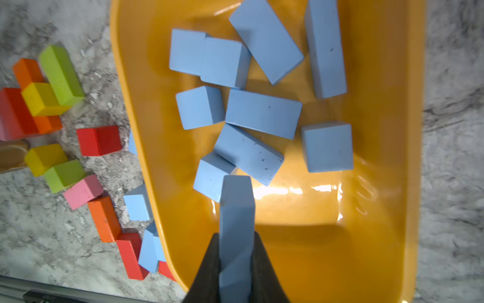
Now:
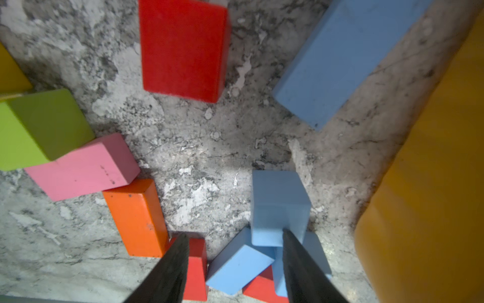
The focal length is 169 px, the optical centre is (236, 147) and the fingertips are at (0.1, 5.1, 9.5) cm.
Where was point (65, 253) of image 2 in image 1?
[83, 249]
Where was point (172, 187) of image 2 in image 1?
[117, 199]
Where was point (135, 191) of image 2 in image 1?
[97, 200]
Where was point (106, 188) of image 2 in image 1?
[88, 200]
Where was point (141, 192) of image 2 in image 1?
[99, 200]
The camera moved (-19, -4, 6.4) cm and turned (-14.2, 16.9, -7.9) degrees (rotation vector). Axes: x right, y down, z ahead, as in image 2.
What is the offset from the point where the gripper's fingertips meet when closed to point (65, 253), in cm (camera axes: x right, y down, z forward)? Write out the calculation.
Match in image 1: (83, 249)
Lens distortion: small
With the camera's turn undone = (83, 249) rotated by (14.2, -16.9, 7.9) degrees = (-29, 196)
Disparity in x = -29 - 65 = -94 px
Pixels from centre = -29 - 236 = -265 px
Depth = (focal length * move right - pixels from centre * move ahead) / disparity = (169 * (-19) - (-265) * 6.4) / (-94) = (-3211 - (-1696)) / (-94) = -1515 / (-94) = 16.1 cm
Right of the camera ~ -16.3 cm
Down from the camera ~ 9.5 cm
From the fingertips = (right, down, depth) - fingertips = (-16.3, 9.5, 16.1) - (0.1, 5.1, 9.5) = (-16.4, 4.4, 6.6) cm
Is that point where the fingertips would close? no
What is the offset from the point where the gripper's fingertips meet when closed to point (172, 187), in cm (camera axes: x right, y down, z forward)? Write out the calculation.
Match in image 1: (117, 199)
Lens distortion: small
With the camera's turn undone = (117, 199) rotated by (14.2, -16.9, 7.9) degrees = (22, 140)
Disparity in x = 22 - 172 = -150 px
Pixels from centre = 22 - 236 = -214 px
Depth = (focal length * move right - pixels from centre * move ahead) / disparity = (169 * (-19) - (-214) * 6.4) / (-150) = (-3211 - (-1369.6)) / (-150) = -1841.4 / (-150) = 12.3 cm
Right of the camera ~ -4.6 cm
Down from the camera ~ 2.7 cm
From the fingertips = (right, down, depth) - fingertips = (-4.6, 2.7, 12.3) - (0.1, 5.1, 9.5) = (-4.7, -2.4, 2.8) cm
Is that point where the fingertips would close? no
